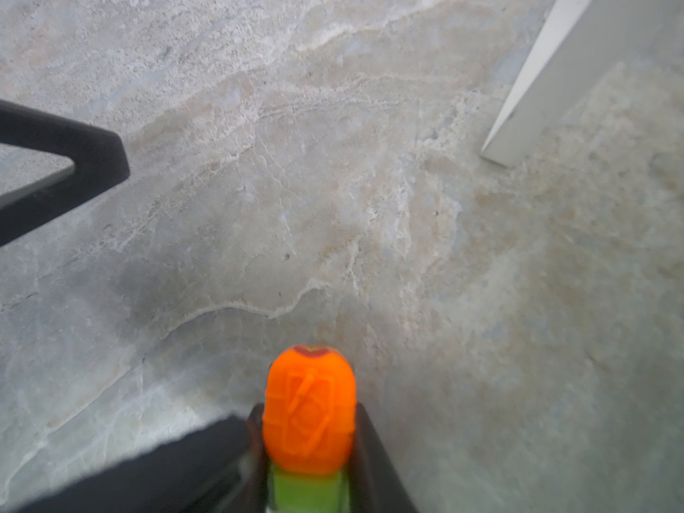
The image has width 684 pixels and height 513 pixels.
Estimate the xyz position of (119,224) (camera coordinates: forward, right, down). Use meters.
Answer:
(0.124, -0.105, -0.014)

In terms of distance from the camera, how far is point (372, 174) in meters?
0.122

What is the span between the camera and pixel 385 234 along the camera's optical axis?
0.118 metres

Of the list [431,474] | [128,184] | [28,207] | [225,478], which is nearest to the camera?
[225,478]

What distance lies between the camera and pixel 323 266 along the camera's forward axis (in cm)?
11.7

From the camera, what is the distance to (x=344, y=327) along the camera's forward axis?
0.113 m

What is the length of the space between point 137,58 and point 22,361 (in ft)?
0.492

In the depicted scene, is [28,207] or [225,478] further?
[28,207]

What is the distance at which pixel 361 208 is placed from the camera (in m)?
0.120

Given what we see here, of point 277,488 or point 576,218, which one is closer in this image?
point 277,488

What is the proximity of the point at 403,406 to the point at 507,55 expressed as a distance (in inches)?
5.43

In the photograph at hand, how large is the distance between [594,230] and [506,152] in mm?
41

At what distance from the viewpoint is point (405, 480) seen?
0.340 ft

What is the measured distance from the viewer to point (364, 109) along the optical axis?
127 mm

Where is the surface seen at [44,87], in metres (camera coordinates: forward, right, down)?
(0.139, -0.164, -0.088)

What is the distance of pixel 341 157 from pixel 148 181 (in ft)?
0.299

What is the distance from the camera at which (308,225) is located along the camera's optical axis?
0.394 ft

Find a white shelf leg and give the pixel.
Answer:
(541, 80)
